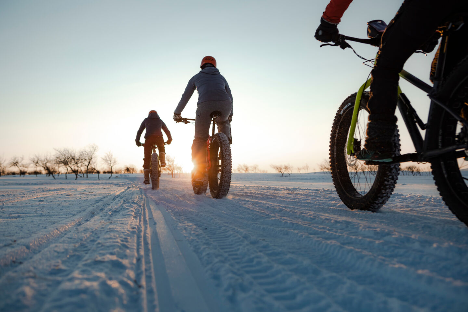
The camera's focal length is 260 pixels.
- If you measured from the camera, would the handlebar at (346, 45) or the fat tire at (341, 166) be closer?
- The handlebar.
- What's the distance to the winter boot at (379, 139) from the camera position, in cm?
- 140.0 cm.
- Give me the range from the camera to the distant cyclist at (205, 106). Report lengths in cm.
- 283.3 cm.
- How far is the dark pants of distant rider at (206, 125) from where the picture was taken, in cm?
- 293.3 cm.
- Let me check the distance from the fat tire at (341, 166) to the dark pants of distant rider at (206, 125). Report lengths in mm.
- 1547 mm.
